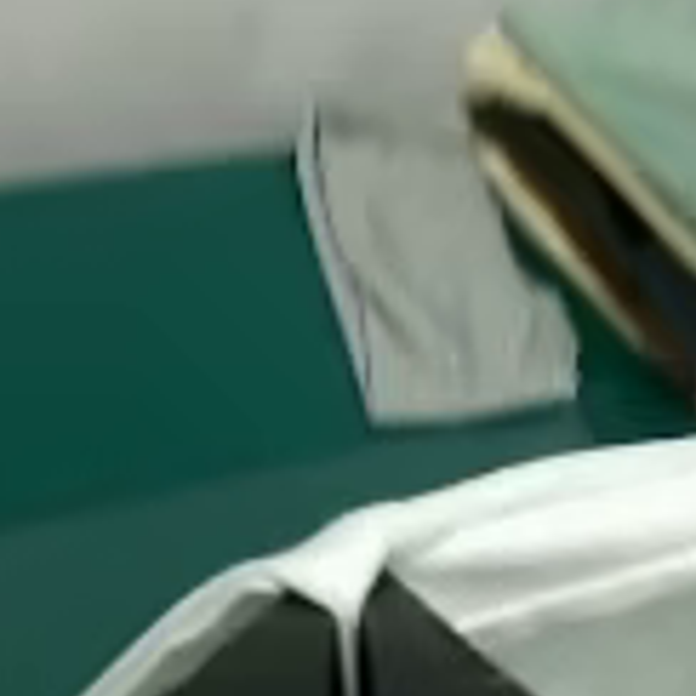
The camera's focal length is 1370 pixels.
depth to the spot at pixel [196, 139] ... 72.2 cm
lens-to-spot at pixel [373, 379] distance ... 58.0 cm
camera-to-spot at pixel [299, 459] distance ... 55.2 cm
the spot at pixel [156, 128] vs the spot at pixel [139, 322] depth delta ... 10.4 cm
